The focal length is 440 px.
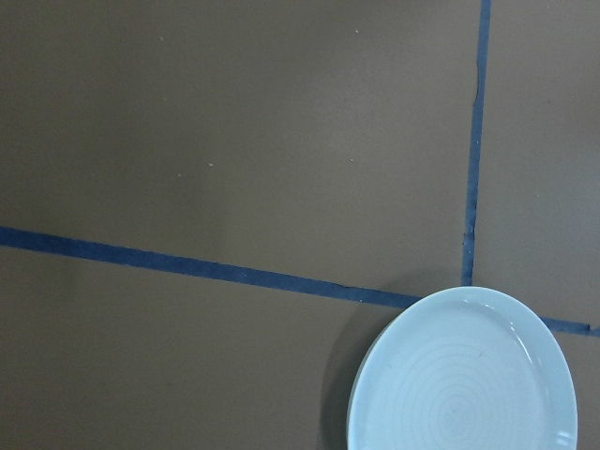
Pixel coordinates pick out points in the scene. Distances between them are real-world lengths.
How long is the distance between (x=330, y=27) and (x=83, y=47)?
159 millimetres

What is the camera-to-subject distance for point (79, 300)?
0.238m

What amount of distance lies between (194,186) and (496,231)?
0.752ft

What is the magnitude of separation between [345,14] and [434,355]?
24.9 cm

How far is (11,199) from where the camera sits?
0.760ft

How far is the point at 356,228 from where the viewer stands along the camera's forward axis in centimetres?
29.7

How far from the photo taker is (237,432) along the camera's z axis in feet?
0.849

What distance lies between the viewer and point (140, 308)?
9.74 inches

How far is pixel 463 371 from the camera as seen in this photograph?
311 mm

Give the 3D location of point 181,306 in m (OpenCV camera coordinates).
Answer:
(-0.070, 0.046, 0.255)

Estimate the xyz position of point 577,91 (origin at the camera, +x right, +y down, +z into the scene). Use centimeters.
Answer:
(24.3, -12.0, 38.1)

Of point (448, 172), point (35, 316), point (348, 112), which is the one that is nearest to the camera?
point (35, 316)

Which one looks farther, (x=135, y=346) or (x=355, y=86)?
(x=355, y=86)

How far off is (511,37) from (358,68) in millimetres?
150

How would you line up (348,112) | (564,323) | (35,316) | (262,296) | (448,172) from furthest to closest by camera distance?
1. (564,323)
2. (448,172)
3. (348,112)
4. (262,296)
5. (35,316)

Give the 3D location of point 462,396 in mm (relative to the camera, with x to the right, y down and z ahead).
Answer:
(115, 120, 309)

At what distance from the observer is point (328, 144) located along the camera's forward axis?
0.296 meters

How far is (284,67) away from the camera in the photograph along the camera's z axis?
0.954 feet

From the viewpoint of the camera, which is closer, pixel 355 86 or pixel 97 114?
pixel 97 114

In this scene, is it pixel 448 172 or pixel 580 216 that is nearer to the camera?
pixel 448 172

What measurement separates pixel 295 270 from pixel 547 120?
255mm

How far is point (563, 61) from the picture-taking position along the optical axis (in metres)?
0.380

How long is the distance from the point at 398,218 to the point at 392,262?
1.22 inches
